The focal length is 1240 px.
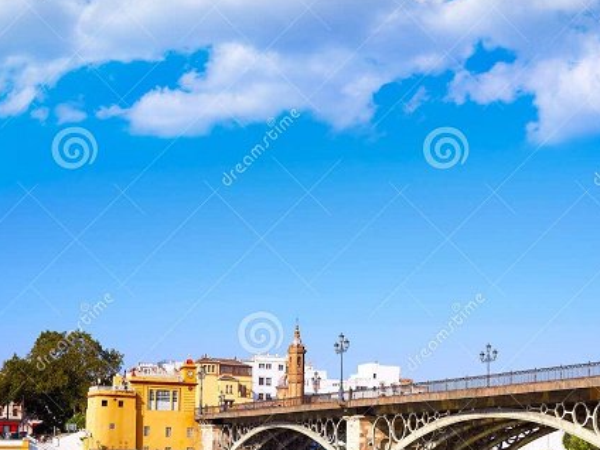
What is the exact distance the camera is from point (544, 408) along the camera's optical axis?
50447 millimetres

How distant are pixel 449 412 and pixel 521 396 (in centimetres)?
802

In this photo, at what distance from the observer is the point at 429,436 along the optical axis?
207ft

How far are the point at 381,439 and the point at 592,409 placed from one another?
21757mm

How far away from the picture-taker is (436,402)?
59.1 meters

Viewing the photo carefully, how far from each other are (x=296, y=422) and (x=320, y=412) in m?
6.14

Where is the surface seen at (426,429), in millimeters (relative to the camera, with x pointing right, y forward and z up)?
(6037, 58826, -9756)

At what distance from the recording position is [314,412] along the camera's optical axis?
7410 cm

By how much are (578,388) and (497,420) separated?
9.84 meters

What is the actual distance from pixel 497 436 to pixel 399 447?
196 inches

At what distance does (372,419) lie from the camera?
67.5 m

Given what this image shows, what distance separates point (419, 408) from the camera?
62.2m

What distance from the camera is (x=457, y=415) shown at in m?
56.5

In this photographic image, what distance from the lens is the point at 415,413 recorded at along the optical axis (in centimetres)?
6294

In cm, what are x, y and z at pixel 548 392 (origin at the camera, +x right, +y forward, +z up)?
(989, 4897, -668)

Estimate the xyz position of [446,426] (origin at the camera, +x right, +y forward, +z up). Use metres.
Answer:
(7.07, 59.53, -9.74)

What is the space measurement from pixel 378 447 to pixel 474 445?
636cm

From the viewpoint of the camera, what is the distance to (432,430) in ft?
193
